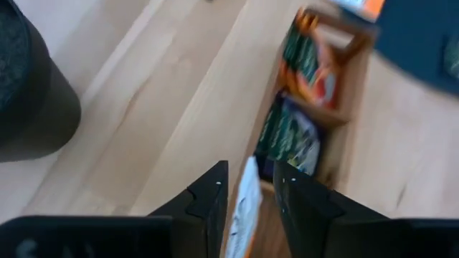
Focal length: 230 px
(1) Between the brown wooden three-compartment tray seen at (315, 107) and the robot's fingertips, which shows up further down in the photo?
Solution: The robot's fingertips
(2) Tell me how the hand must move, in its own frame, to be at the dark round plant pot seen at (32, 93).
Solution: Left by 12.9cm / up by 3.0cm / forward by 3.9cm
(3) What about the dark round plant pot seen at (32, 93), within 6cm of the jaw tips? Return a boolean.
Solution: False
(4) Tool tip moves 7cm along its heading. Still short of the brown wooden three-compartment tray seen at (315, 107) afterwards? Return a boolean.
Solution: True
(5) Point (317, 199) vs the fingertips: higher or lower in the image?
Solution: Lower
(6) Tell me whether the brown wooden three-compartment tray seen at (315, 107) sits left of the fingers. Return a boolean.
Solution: False
